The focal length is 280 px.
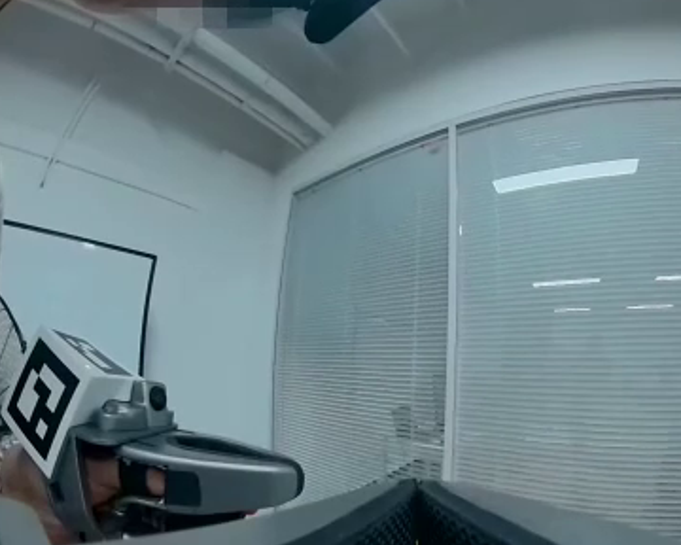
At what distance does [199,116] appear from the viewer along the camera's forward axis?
226.2cm

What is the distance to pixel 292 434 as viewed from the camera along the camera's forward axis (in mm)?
1512

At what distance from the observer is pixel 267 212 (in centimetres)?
246.2

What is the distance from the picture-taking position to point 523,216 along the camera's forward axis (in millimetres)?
1022

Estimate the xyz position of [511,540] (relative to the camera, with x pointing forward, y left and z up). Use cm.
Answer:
(4.1, -3.9, -6.4)

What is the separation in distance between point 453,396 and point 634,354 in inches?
26.67

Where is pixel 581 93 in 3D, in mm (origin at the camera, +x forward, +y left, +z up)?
(966, -1019, 907)

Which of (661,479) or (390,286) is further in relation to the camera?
(390,286)

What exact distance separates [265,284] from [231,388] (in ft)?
2.527

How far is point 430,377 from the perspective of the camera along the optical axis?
1057 millimetres

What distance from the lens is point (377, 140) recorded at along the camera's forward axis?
5.917 ft

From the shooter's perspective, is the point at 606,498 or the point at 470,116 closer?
the point at 606,498

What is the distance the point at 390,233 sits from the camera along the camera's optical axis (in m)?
1.466

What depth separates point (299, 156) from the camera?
242.4cm

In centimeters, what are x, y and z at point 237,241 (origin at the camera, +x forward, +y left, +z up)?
(222.9, 77.7, 24.6)

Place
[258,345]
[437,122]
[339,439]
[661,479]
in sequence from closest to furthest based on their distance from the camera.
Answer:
[661,479], [339,439], [437,122], [258,345]

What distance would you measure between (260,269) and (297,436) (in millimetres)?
1280

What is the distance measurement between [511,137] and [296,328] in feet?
5.127

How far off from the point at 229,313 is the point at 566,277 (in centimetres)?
202.7

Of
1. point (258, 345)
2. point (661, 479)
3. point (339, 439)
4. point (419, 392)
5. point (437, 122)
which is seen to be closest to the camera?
point (661, 479)

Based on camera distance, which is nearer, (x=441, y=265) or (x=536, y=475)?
(x=536, y=475)

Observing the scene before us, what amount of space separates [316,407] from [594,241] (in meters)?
1.515

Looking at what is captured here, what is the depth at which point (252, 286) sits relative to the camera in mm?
2209
